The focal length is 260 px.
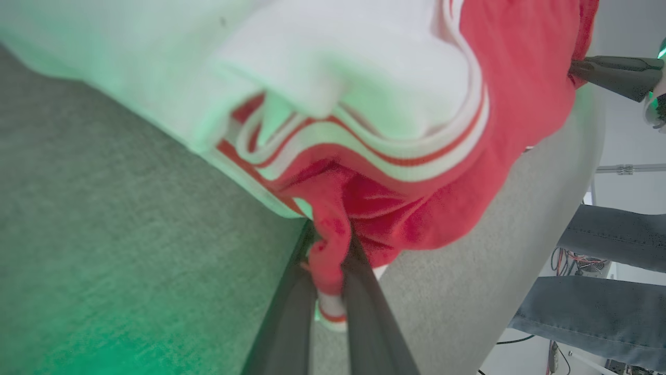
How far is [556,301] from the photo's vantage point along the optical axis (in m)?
0.56

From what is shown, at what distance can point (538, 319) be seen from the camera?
1.835 ft

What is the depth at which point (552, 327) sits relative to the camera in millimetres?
538

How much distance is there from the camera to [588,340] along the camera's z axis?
1.617 ft

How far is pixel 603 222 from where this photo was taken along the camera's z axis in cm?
72.8

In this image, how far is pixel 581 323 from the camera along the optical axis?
0.51 metres

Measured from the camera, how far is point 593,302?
1.679 feet
